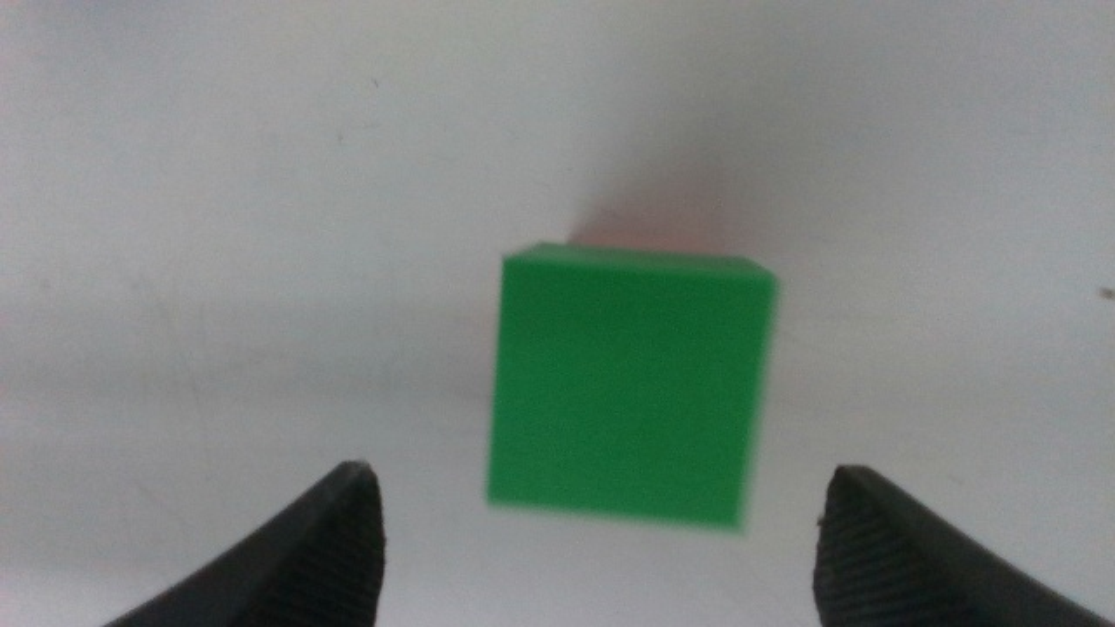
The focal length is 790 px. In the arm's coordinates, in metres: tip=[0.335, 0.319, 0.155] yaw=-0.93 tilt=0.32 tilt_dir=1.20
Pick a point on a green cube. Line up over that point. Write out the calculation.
Green cube: at (629, 384)
Going straight down, the gripper lands at: (624, 458)
Gap right in the image ~ 0.000 m
Gap up in the image ~ 0.015 m
Image right, in the arm's axes = (cos(yaw), sin(yaw)) = (cos(-0.93), sin(-0.93)) = (0.598, -0.802)
Image up, in the arm's axes = (-sin(yaw), cos(yaw)) = (0.802, 0.598)
Move = gap right * image right + gap up * image up = 0.000 * (0.598, -0.802) + 0.015 * (0.802, 0.598) = (0.012, 0.009) m
New position = tip + move = (0.335, 0.319) + (0.012, 0.009) = (0.347, 0.328) m
Length of the move = sqrt(0.012**2 + 0.009**2) = 0.015 m
Lined up to begin with (within 0.02 m)? 0.015 < 0.02, so yes
